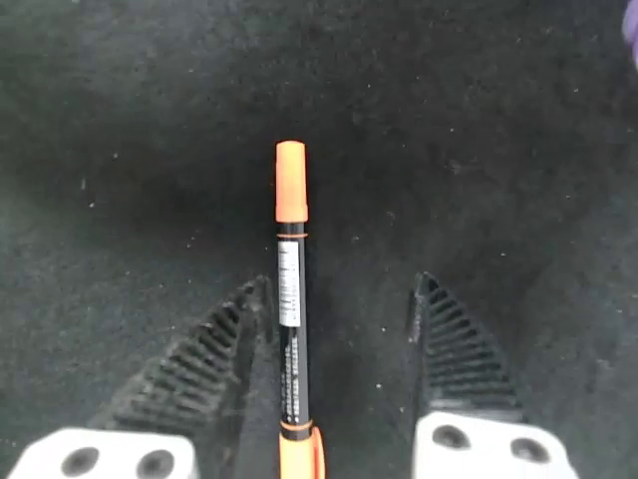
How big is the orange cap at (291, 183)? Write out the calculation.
Physical size ≈ 2.6 cm
Opposite edges: (291, 141), (291, 222)
Size in pixels = 222 - 141 = 81 px
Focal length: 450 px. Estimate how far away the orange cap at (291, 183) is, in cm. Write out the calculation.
Distance = focal length * physical size / size in pixels = 450 * 2.6 / 81 = 14.4 cm
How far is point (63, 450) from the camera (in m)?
0.073
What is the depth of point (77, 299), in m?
0.153
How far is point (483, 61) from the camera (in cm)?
16.0
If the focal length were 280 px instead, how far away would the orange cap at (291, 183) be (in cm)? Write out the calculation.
Distance = focal length * physical size / size in pixels = 280 * 2.6 / 81 = 9.0 cm
